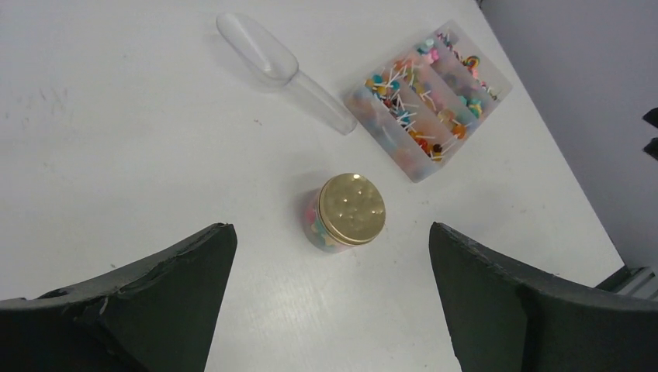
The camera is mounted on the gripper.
### Along the direction of approach, how far does the gold lid lie ahead of the tips (cm)? Roughly is fine.
15 centimetres

### Looking at this frame, should the TCP go left to align with the gold lid? (Y/N)
N

### The scoop, relative to the gripper: left side or right side?
left

### By how much should the gripper move forward to bring its tips level with the scoop (cm)? Roughly is fine.
35 centimetres

